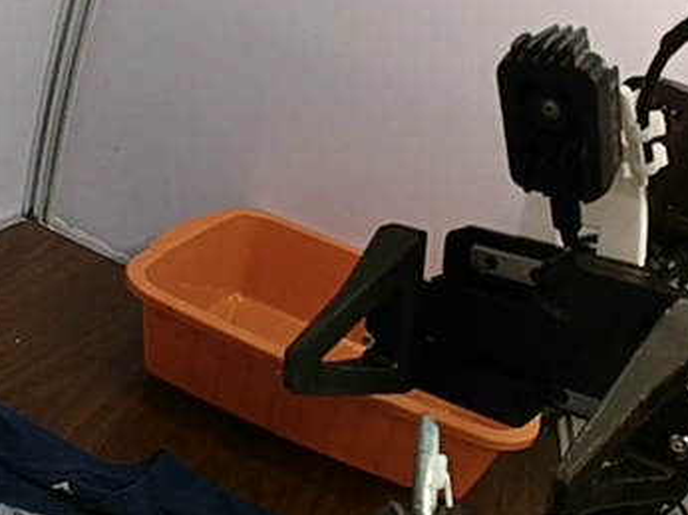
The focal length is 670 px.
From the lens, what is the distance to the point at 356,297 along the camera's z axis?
22.4 cm

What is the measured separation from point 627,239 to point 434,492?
0.161m

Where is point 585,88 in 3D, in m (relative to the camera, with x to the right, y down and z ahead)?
(0.072, -0.050, 0.187)

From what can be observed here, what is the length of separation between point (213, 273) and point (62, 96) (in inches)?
12.72

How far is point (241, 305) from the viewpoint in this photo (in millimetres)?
792

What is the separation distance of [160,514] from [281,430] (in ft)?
0.511

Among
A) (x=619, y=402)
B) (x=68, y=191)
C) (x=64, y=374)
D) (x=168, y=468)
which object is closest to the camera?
(x=619, y=402)

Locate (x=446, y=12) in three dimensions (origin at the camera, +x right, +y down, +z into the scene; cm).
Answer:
(10.8, -26.3, 68.3)

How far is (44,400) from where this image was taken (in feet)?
1.735

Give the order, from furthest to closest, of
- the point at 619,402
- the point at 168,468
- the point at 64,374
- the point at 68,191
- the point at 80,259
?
1. the point at 68,191
2. the point at 80,259
3. the point at 64,374
4. the point at 168,468
5. the point at 619,402

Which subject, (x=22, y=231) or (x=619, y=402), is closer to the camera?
(x=619, y=402)

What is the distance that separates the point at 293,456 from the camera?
1.877 feet

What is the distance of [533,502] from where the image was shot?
600 mm

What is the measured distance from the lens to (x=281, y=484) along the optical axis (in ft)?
1.754

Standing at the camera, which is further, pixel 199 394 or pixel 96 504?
pixel 199 394

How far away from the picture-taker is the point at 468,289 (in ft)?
0.844

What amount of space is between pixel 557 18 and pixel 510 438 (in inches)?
17.19

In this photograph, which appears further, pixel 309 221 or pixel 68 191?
pixel 68 191

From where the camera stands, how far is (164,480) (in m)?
0.468

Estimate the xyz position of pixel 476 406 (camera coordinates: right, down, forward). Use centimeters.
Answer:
(5.1, 5.9, 25.4)

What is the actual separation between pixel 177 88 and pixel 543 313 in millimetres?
655

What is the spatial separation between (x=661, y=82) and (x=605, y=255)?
0.085m

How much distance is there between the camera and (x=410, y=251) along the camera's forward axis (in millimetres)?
239
